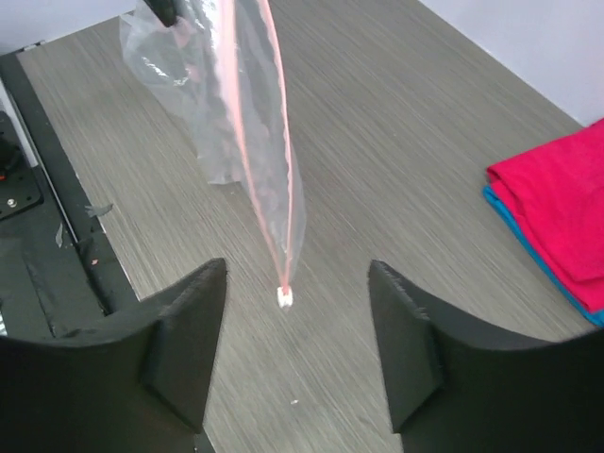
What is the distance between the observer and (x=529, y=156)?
1.693 ft

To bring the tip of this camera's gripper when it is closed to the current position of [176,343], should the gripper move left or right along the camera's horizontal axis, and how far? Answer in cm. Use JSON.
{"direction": "left", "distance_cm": 2.9}

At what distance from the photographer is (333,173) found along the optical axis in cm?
53.9

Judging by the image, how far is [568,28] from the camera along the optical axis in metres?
0.537

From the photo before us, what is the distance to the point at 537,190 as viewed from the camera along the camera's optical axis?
48.9cm

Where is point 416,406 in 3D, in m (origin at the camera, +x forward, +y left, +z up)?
(0.090, -0.028, -0.044)

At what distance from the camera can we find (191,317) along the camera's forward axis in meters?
0.104

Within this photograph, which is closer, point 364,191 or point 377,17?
point 364,191

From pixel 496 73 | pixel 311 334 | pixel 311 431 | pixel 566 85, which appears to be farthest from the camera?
pixel 496 73

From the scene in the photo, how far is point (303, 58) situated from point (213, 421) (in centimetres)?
57.0

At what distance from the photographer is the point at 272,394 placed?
0.409 metres

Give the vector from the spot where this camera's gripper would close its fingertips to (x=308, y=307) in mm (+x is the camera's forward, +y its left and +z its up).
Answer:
(303, -8, -81)

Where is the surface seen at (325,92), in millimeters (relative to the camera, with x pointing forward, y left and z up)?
(610, -36, 222)

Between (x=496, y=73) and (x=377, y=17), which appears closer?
(x=496, y=73)

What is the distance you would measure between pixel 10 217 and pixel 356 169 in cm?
48.5

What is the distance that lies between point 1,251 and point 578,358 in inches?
24.05

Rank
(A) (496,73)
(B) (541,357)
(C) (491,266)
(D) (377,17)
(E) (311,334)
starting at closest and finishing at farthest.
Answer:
(B) (541,357) < (E) (311,334) < (C) (491,266) < (A) (496,73) < (D) (377,17)

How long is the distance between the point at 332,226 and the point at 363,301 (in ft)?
0.355

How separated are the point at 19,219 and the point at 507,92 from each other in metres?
0.768

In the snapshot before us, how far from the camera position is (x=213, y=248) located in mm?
486

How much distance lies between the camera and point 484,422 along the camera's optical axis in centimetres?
6.2

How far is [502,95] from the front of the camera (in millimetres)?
608

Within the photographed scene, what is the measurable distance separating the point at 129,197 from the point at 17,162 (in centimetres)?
17.9

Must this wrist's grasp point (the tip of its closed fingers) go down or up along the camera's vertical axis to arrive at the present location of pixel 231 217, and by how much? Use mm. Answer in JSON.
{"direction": "up", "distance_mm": 30}

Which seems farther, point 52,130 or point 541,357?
point 52,130

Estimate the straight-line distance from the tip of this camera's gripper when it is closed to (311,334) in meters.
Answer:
0.309

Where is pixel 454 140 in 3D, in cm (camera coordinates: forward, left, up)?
(56.7, -23.3, 13.2)
